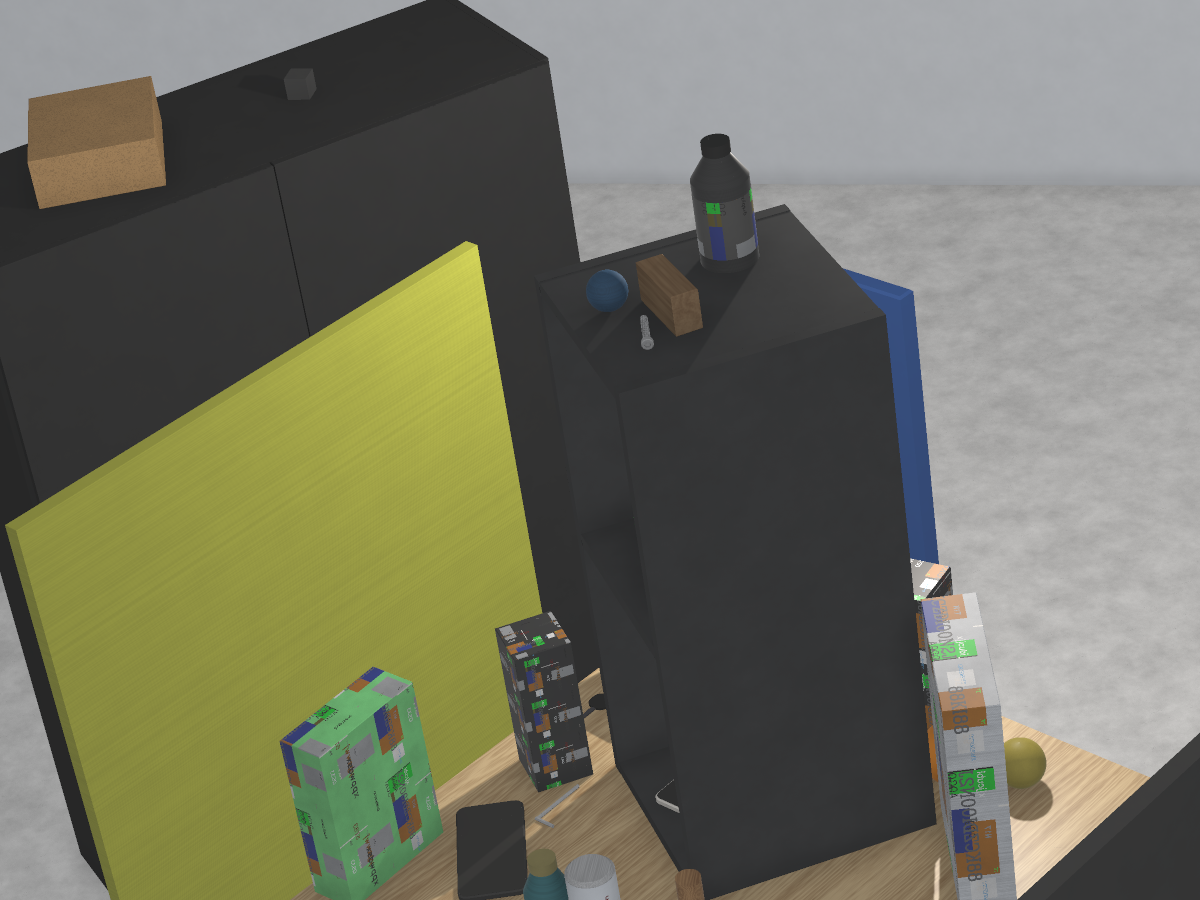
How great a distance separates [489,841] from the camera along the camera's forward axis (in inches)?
139.65

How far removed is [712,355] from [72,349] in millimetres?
1436

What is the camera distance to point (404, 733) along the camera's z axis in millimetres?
3483

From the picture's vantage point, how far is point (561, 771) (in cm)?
361.8

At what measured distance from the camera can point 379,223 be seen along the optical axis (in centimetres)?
446.0

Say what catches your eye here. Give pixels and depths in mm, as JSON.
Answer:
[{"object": "ball", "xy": [607, 290], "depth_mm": 3189}, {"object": "box", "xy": [544, 701], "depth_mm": 3563}]

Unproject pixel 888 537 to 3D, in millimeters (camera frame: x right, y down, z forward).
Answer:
(297, 90, 3271)

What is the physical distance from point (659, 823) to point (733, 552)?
1.448ft

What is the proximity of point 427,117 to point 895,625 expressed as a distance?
1.388 meters

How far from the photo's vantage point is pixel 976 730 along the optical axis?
3.198 meters

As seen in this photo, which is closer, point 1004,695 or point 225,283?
point 225,283

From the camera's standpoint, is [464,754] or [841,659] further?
[464,754]

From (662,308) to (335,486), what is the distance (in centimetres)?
80.3

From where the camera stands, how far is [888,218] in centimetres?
645.6

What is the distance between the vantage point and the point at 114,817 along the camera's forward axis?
373.4cm

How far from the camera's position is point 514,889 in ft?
11.389

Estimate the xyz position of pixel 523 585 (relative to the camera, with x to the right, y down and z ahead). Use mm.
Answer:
(-100, 177, 4164)

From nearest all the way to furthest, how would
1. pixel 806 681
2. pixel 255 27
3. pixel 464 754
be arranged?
pixel 806 681 → pixel 464 754 → pixel 255 27
